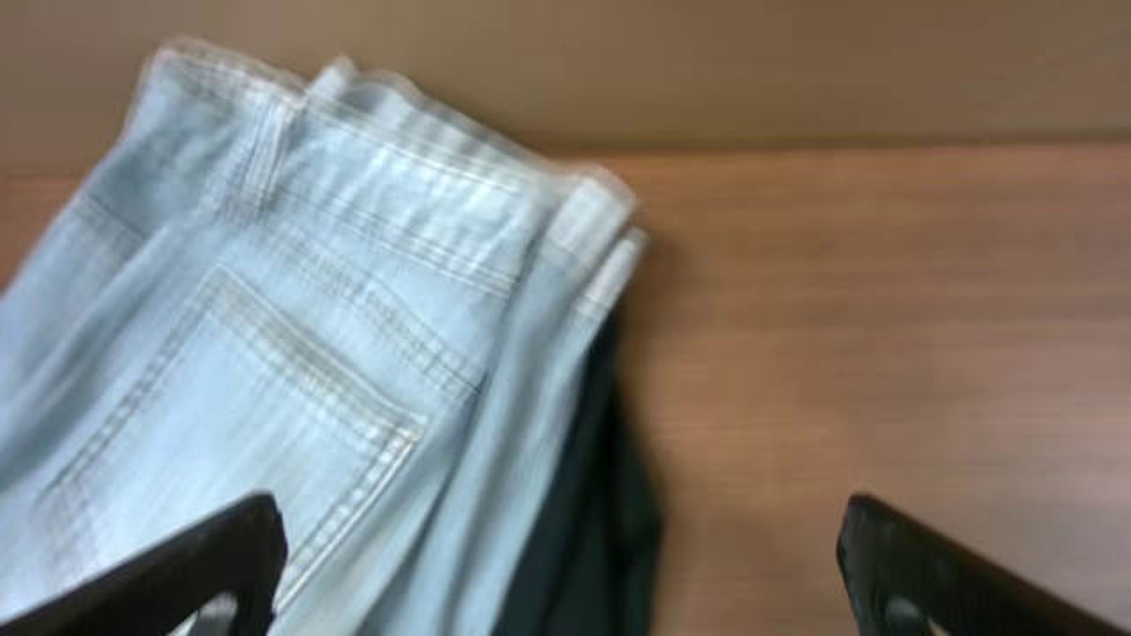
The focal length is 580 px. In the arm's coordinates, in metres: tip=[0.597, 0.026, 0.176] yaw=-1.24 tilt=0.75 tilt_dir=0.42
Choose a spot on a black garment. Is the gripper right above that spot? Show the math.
Black garment: at (578, 592)
Where the gripper would land: (594, 504)
Offset right in the picture ≈ -0.005 m
Offset up in the picture ≈ -0.034 m
Picture right, in the arm's axes = (cos(yaw), sin(yaw)) = (cos(-1.24), sin(-1.24)) = (0.325, -0.946)
Picture up, in the arm's axes = (-sin(yaw), cos(yaw)) = (0.946, 0.325)
Move = offset right * picture right + offset up * picture up = -0.005 * (0.325, -0.946) + (-0.034) * (0.946, 0.325) = (-0.034, -0.006) m
Target = tip + move = (0.597, 0.026) + (-0.034, -0.006) = (0.563, 0.020) m
Distance to move = sqrt((-0.034)^2 + (-0.006)^2) = 0.035 m
Lined up (within 0.02 m)? 0.035 >= 0.02, so no
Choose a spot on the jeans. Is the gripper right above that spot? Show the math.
Jeans: at (311, 294)
Where the gripper would land: (594, 504)
Offset right in the picture ≈ -0.116 m
Offset up in the picture ≈ 0.082 m
Picture right, in the arm's axes = (cos(yaw), sin(yaw)) = (cos(-1.24), sin(-1.24)) = (0.325, -0.946)
Picture up, in the arm's axes = (-sin(yaw), cos(yaw)) = (0.946, 0.325)
Move = offset right * picture right + offset up * picture up = -0.116 * (0.325, -0.946) + 0.082 * (0.946, 0.325) = (0.040, 0.136) m
Target = tip + move = (0.597, 0.026) + (0.040, 0.136) = (0.637, 0.162) m
Distance to move = sqrt(0.040^2 + 0.136^2) = 0.142 m
Lined up (within 0.02 m)? 0.142 >= 0.02, so no
